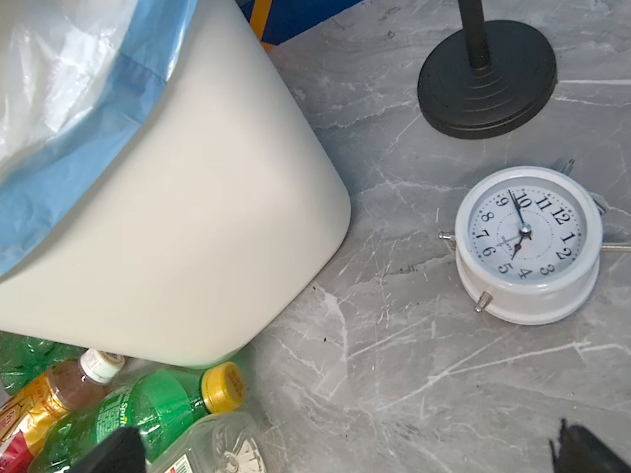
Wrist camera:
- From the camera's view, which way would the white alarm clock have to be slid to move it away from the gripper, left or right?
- right
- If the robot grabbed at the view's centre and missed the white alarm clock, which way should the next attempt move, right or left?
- right
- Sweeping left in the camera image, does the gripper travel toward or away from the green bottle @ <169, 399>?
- toward
